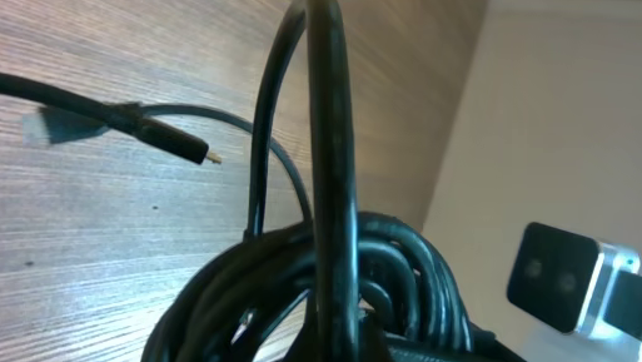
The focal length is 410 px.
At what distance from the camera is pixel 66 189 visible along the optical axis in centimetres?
26.0

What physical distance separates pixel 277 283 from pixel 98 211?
21.0 cm

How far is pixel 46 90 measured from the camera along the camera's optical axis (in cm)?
23.7

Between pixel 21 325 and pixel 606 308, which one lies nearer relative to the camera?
pixel 606 308

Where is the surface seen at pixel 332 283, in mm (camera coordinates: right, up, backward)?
(2, -17, -67)

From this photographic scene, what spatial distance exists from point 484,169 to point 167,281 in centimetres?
62.9

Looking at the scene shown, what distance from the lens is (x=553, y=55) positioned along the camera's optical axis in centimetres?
71.3

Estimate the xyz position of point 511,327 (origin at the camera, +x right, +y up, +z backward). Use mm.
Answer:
(360, -277, -738)

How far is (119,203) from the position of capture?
0.291 meters

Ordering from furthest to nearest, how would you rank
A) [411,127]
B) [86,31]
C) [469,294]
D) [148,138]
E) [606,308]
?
[469,294]
[411,127]
[148,138]
[86,31]
[606,308]

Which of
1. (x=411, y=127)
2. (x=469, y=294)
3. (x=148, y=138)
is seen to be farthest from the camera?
(x=469, y=294)

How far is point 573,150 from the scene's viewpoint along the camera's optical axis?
2.270 ft

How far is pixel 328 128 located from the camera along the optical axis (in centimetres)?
6.7

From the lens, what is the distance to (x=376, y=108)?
0.540m

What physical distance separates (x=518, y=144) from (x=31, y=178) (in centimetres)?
73.6

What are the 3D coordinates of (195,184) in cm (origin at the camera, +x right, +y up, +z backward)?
(-10.2, -0.3, -33.8)

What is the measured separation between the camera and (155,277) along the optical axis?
33.2 centimetres

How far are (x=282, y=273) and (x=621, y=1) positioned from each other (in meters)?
0.812

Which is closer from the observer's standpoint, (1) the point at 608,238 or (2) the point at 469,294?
(1) the point at 608,238

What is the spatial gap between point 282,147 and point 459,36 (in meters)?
0.462

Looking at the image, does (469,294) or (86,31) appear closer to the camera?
(86,31)

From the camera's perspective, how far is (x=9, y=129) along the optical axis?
229mm
